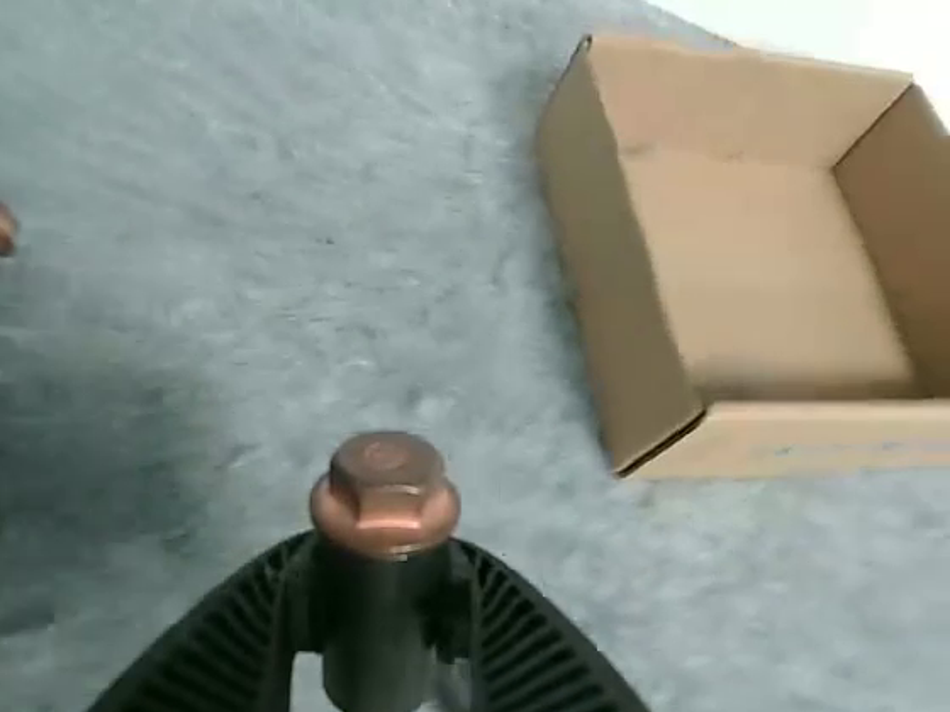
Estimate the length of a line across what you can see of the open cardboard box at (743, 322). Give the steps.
Actual size: about 16.3 cm
Edge pixels: (743, 51), (743, 477)
Size in pixels = 477 - 51 = 426 px
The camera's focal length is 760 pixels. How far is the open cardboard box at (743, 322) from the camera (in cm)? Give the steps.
Depth = focal length * actual size / size in pixels = 760 * 16.3 / 426 = 29.1 cm
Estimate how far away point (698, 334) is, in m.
0.29
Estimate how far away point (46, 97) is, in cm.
26.2
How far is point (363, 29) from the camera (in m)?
0.32
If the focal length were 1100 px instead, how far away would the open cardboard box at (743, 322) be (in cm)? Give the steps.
Depth = focal length * actual size / size in pixels = 1100 * 16.3 / 426 = 42.1 cm
